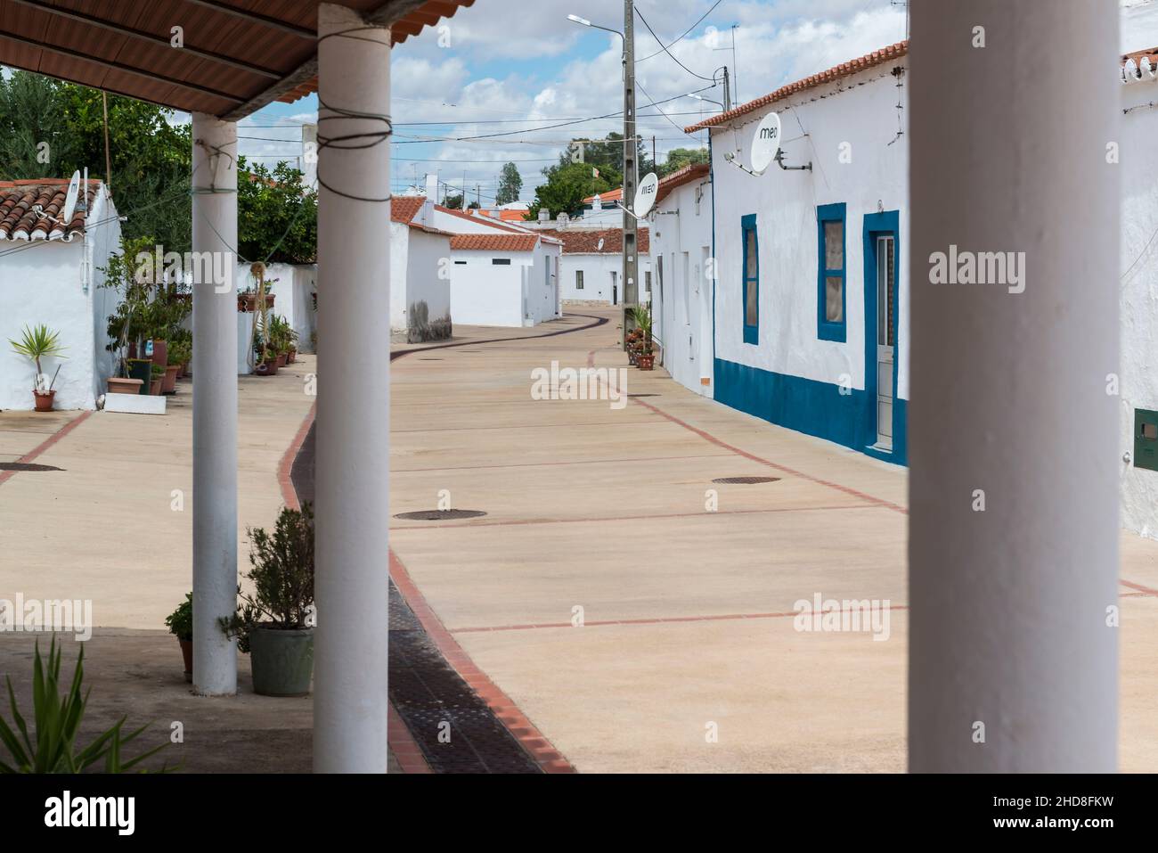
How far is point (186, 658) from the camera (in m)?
7.664
